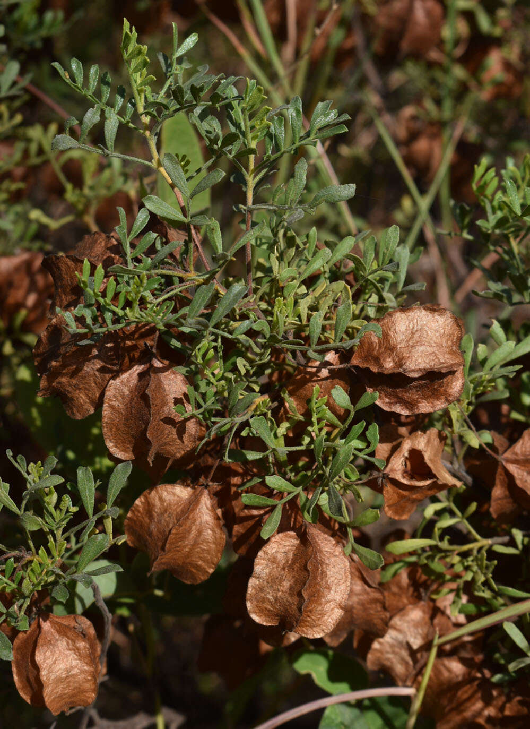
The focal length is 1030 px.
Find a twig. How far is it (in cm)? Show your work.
Position in the image: (105, 622)
Edge pixels: (94, 580), (100, 678)
Apparent size = √((100 − 94)² + (678 − 580)²) = 98 px
Physical size ≈ 1.9 cm
Depth = focal length × physical size / apparent size = 1030 × 1.9 / 98 = 20.0 cm
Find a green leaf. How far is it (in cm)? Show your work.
Position in the image: (181, 148)
Edge pixels: (175, 114), (191, 214)
Apparent size = √((191 − 175)² + (214 − 114)²) = 101 px
Physical size ≈ 2.4 cm
Depth = focal length × physical size / apparent size = 1030 × 2.4 / 101 = 24.5 cm
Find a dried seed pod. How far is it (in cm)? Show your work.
Position in the image: (149, 416)
Edge pixels: (136, 365), (162, 473)
Apparent size = √((162 − 136)² + (473 − 365)²) = 111 px
Physical size ≈ 2.1 cm
Depth = focal length × physical size / apparent size = 1030 × 2.1 / 111 = 19.5 cm
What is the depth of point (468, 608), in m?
0.216
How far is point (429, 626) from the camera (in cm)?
22.0
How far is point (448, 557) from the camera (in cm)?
21.6
